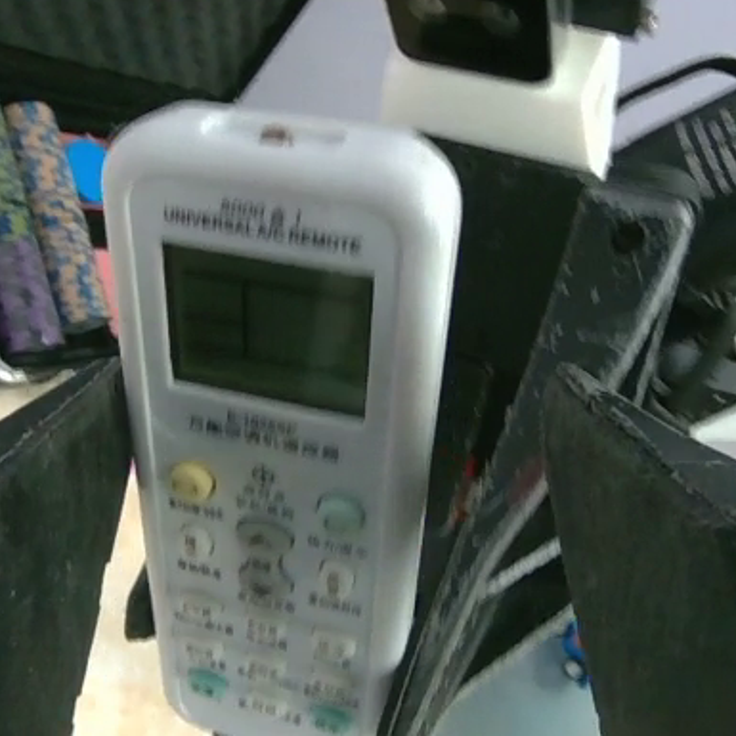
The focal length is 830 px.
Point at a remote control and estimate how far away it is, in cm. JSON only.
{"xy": [285, 215], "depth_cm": 10.6}
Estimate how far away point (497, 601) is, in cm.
18.6
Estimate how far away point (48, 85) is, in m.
0.584
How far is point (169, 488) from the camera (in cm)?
13.6
